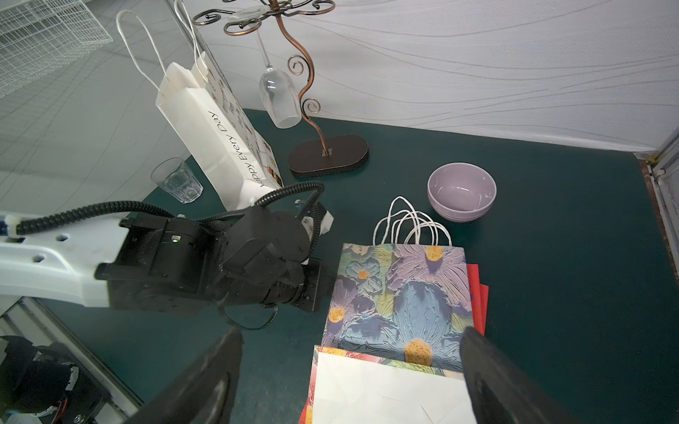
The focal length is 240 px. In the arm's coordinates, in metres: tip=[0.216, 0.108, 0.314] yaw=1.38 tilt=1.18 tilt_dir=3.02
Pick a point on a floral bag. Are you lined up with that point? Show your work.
Floral bag: pixel (401, 301)
Where the gripper would land, going straight down: (386, 399)
Gap right in the picture: about 0.034 m
Gap up in the picture: about 0.109 m
Picture right, in the arm's axes = (cos(yaw), sin(yaw)) = (cos(1.38), sin(1.38)) = (0.190, 0.982)
Picture up, in the arm's axes = (-sin(yaw), cos(yaw)) = (-0.982, 0.190)
Move = gap right * picture right + gap up * picture up = 0.034 * (0.190, 0.982) + 0.109 * (-0.982, 0.190) = (-0.101, 0.054) m
Goal = tip + move = (0.216, 0.108) + (-0.101, 0.054) = (0.115, 0.162) m
Distance to move = sqrt((-0.101)^2 + 0.054^2) = 0.115 m
Lined up (within 0.02 m)? 0.115 >= 0.02, so no
